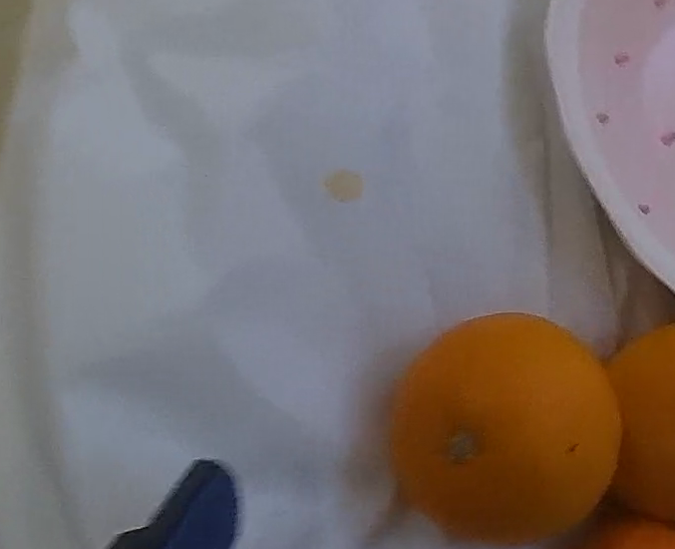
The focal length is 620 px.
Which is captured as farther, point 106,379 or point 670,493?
point 106,379

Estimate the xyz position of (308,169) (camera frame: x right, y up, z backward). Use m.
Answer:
(-0.009, 0.030, -0.176)

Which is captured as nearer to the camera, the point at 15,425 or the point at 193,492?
the point at 193,492

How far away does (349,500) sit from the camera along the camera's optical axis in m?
0.166

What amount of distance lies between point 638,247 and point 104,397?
16.5 cm

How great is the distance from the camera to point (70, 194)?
0.610 ft

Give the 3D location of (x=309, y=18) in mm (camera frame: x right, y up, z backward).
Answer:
(-11, 80, -182)

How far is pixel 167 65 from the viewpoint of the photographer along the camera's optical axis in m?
0.189

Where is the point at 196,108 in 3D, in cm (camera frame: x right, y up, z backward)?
(-4.5, 5.1, -18.2)

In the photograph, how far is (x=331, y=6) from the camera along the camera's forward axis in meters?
0.186

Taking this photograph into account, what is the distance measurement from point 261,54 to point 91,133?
6.3cm

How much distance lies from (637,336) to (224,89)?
0.505ft

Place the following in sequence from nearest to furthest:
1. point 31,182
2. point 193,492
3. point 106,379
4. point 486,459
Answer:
point 193,492, point 486,459, point 106,379, point 31,182

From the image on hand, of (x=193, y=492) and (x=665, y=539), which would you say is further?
(x=665, y=539)

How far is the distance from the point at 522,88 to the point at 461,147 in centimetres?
3.3

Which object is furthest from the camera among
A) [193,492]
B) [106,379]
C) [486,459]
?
[106,379]

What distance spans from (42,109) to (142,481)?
0.135 metres

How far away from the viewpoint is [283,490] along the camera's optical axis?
0.166 m

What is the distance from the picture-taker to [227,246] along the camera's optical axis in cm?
17.2

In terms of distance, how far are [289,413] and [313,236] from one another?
5.0 centimetres

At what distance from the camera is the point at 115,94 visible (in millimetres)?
192

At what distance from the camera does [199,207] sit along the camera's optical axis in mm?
175

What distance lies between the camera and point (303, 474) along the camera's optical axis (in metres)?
0.167
